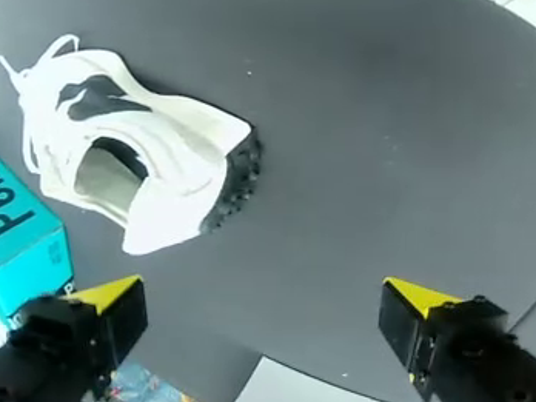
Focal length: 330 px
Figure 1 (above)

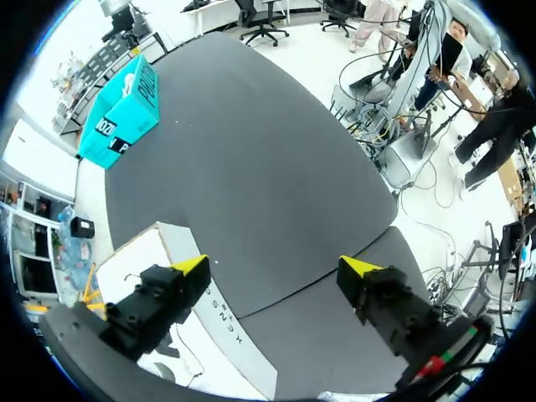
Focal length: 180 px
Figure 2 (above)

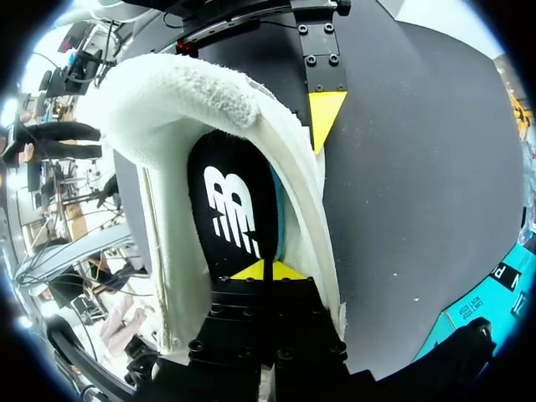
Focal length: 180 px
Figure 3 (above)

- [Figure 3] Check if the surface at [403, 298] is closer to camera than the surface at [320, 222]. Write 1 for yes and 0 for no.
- 0
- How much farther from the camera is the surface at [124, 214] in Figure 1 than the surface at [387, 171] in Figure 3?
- 11.9 centimeters
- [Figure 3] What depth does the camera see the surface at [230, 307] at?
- about 7.1 centimeters
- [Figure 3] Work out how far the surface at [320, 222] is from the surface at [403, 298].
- about 17.2 centimeters
